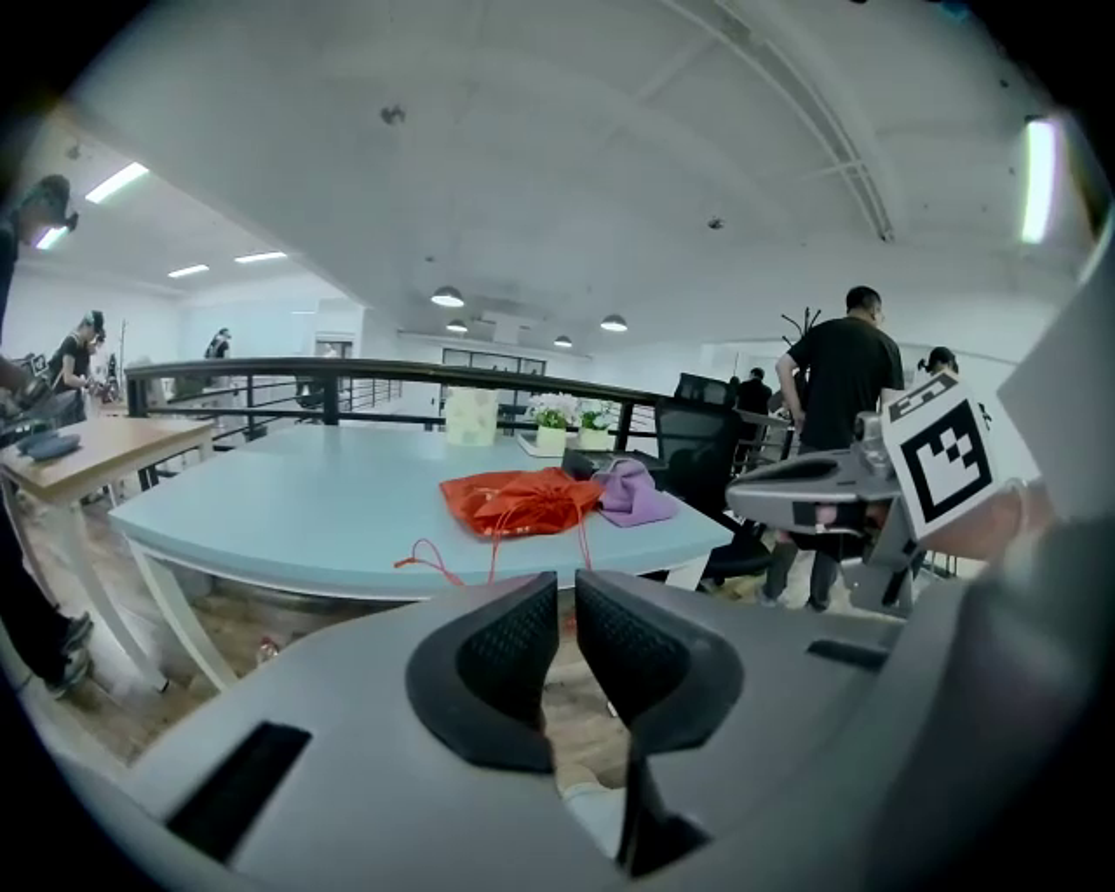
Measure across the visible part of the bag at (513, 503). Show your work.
Physical size ~ 23.6 cm
Endpoints: (450, 513), (601, 491)
Size in the image = sqrt((601 - 450)**2 + (513 - 491)**2) = 153 px
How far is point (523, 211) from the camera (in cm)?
295.2
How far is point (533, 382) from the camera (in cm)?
112.3
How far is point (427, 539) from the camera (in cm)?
33.3
